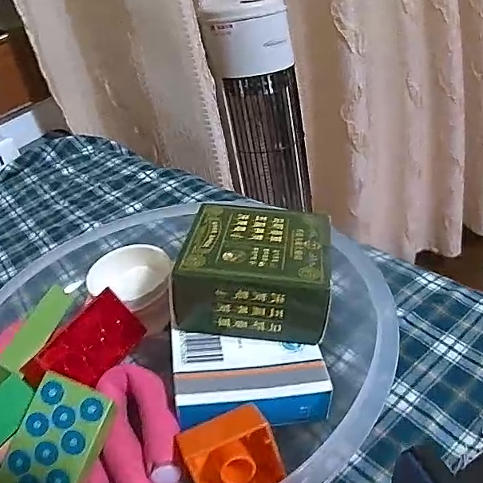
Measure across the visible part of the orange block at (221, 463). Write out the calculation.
Actual span ≈ 3.4 cm
Opposite edges: (189, 478), (276, 441)
Span in the image = √((276 - 189)² + (478 - 441)²) = 95 px
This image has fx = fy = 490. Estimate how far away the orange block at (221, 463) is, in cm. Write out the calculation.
Distance from the camera = focal length · actual span / span in the image = 490 · 3.4 / 95 = 17.5 cm
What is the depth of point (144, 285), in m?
0.272
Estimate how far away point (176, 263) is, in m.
0.206
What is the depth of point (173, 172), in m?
0.434
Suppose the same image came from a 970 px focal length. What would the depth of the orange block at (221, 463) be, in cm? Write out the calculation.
Distance from the camera = focal length · actual span / span in the image = 970 · 3.4 / 95 = 34.7 cm
